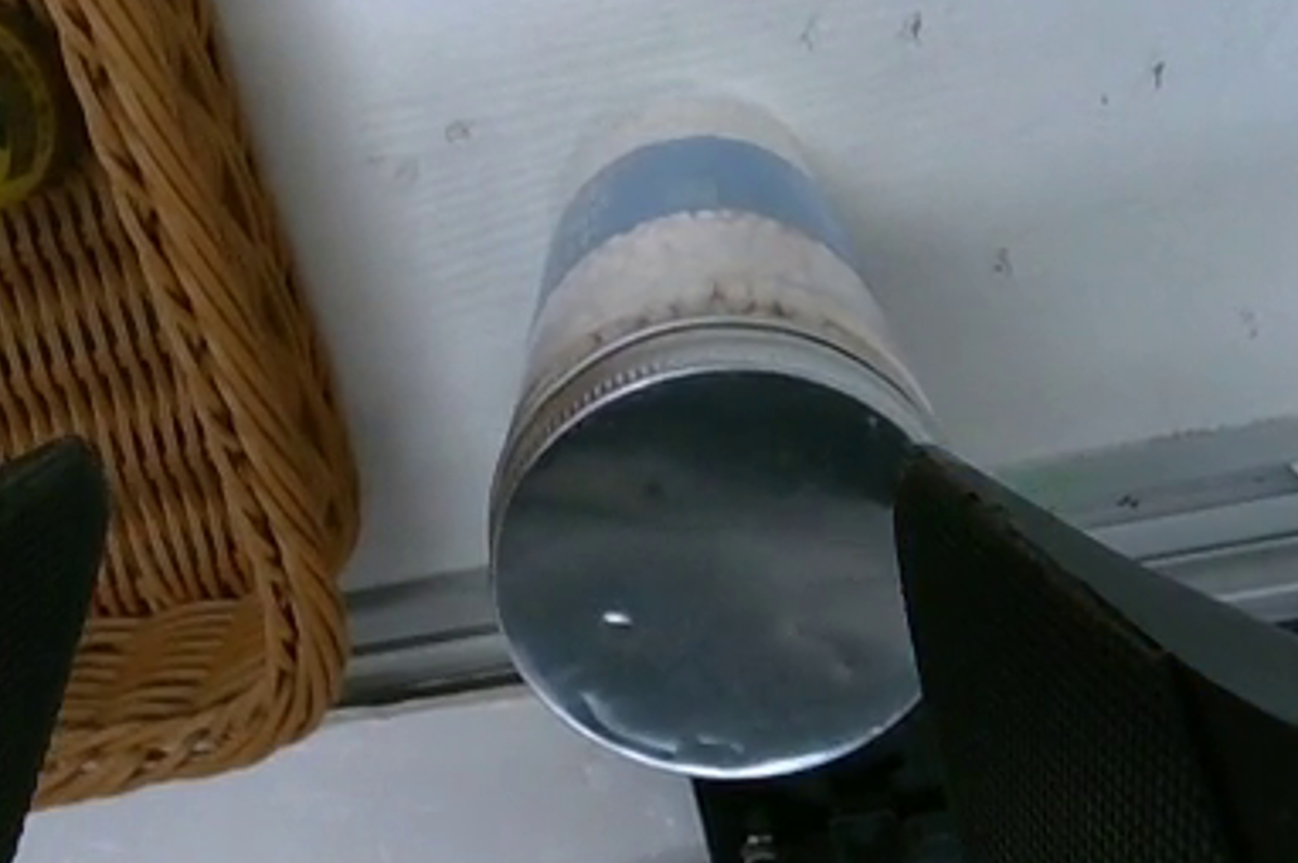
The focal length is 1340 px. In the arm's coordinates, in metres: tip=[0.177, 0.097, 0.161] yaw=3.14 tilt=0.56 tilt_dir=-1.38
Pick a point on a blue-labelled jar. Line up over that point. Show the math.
Blue-labelled jar: at (708, 565)
Where the gripper would land: (522, 414)
Error right in the picture ~ 0.024 m
Error up in the picture ~ -0.014 m
Picture right, in the arm's axes = (cos(yaw), sin(yaw)) = (cos(3.14), sin(3.14)) = (-1.000, 0.002)
Picture up, in the arm's axes = (-sin(yaw), cos(yaw)) = (-0.002, -1.000)
Move = error right * picture right + error up * picture up = 0.024 * (-1.000, 0.002) + (-0.014) * (-0.002, -1.000) = (-0.024, 0.014) m
Target = tip + move = (0.177, 0.097) + (-0.024, 0.014) = (0.153, 0.111) m
Length of the move = sqrt((-0.024)**2 + 0.014**2) = 0.028 m
Lined up before the move (within 0.02 m)? 0.028 >= 0.02, so no
